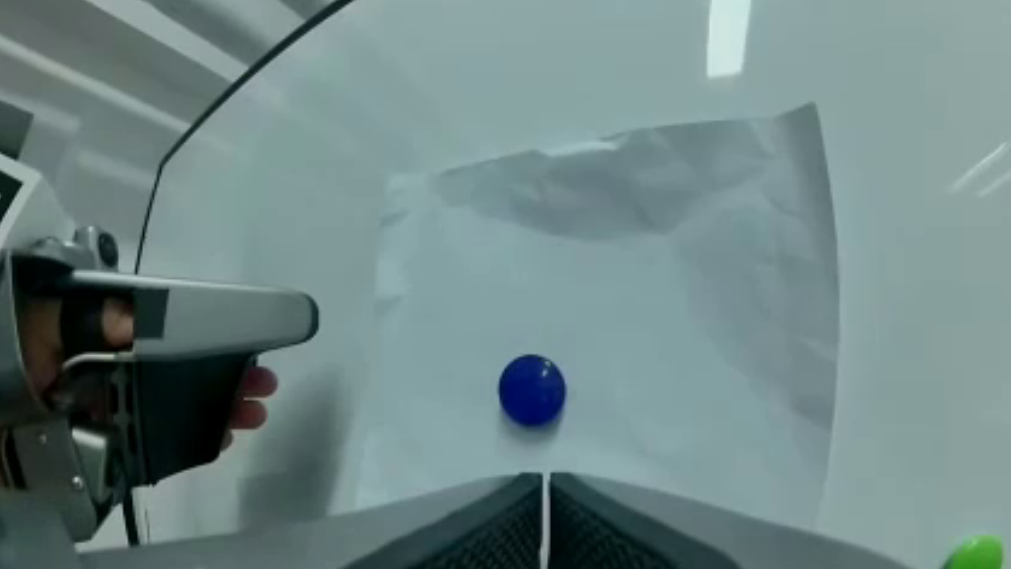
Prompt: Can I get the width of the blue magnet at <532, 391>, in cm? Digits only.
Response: 2.7

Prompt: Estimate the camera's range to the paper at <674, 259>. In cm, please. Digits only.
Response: 14.1

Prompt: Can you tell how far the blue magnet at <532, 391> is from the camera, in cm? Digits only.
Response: 14.0

